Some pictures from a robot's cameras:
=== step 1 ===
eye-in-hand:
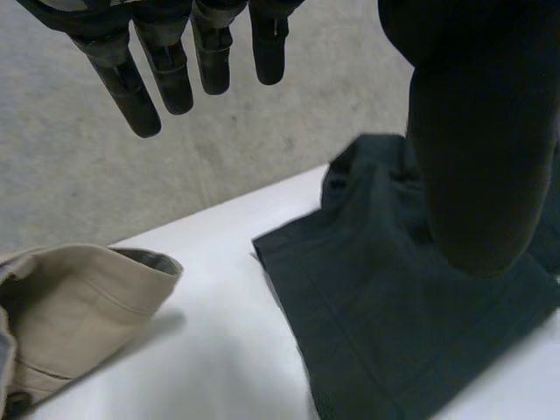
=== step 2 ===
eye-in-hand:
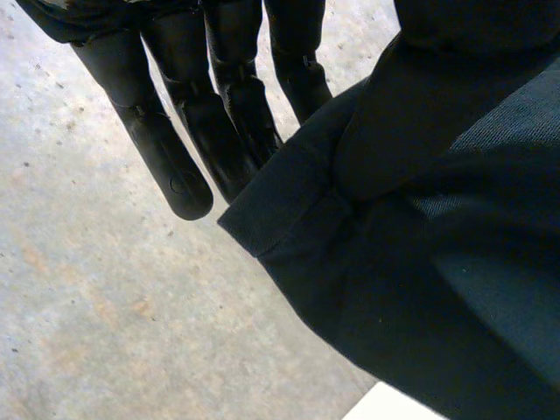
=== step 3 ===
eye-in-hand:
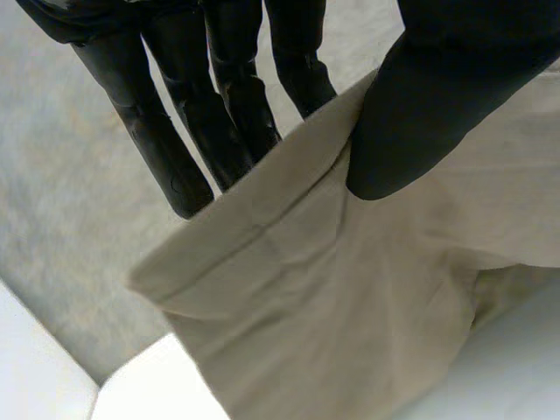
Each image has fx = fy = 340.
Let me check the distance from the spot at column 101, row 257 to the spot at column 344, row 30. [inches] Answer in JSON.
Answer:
{"estimate_in": 27.3}
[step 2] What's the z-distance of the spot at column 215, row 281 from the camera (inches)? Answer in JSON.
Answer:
{"estimate_in": 26.2}
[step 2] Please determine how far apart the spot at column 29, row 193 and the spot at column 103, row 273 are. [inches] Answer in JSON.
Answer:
{"estimate_in": 7.8}
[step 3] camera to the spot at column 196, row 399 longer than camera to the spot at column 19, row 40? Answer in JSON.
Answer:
{"estimate": false}
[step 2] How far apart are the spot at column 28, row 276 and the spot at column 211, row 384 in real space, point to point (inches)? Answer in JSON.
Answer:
{"estimate_in": 14.6}
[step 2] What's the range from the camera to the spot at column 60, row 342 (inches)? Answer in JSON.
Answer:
{"estimate_in": 22.9}
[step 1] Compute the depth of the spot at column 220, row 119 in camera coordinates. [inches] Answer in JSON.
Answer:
{"estimate_in": 26.1}
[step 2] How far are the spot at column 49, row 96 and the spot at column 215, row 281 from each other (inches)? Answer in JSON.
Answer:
{"estimate_in": 19.0}
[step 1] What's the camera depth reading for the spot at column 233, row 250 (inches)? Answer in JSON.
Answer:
{"estimate_in": 17.0}
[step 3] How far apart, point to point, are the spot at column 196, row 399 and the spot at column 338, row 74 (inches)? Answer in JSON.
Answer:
{"estimate_in": 26.8}
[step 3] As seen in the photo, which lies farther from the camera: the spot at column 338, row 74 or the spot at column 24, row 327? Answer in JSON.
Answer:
{"estimate": "spot at column 338, row 74"}
